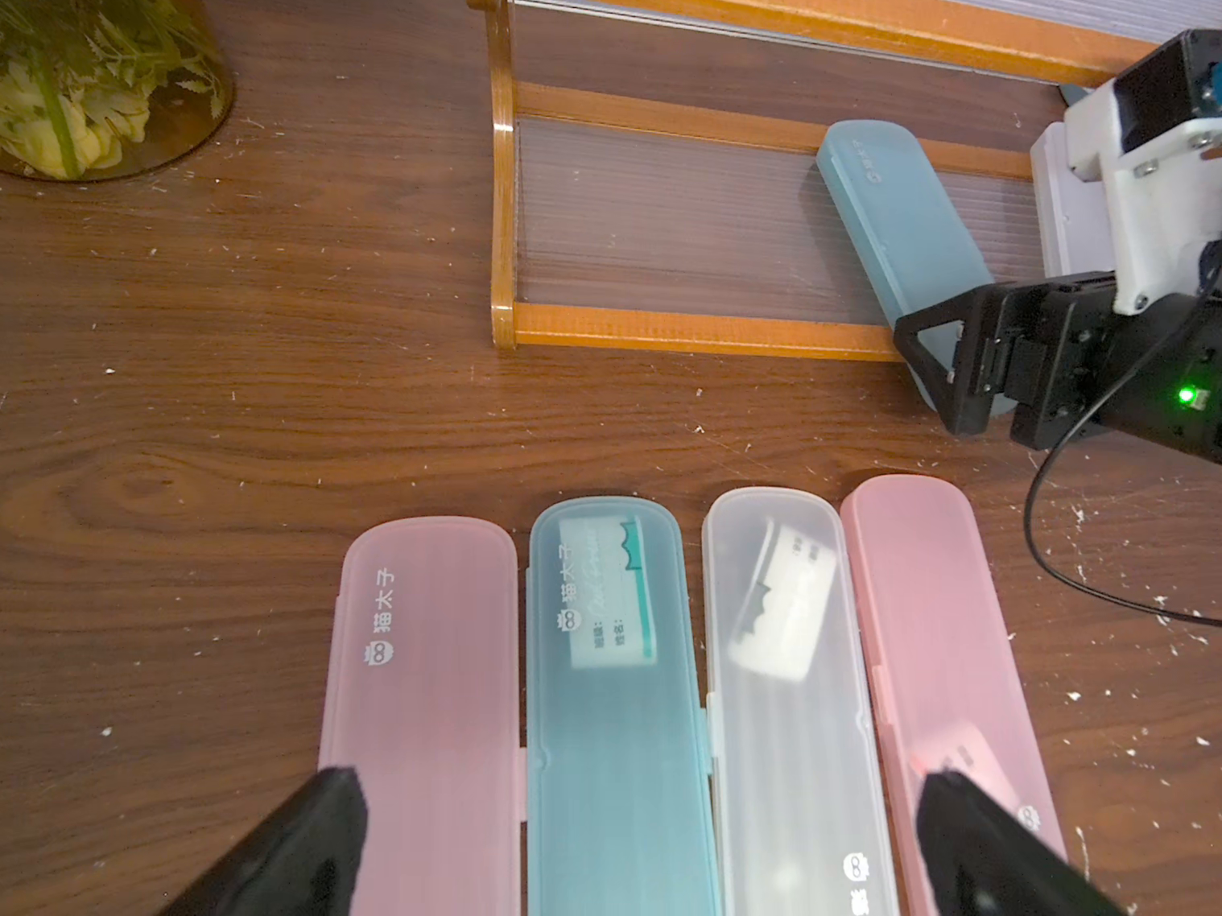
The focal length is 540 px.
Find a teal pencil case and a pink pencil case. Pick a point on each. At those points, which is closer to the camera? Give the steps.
Teal pencil case: at (621, 840), depth ≈ 21.7 cm
Pink pencil case: at (949, 703), depth ≈ 26.1 cm
Comparison: 21.7 < 26.1
Closer: teal pencil case
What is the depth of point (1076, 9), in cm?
25.6
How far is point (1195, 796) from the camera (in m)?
0.294
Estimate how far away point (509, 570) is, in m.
0.249
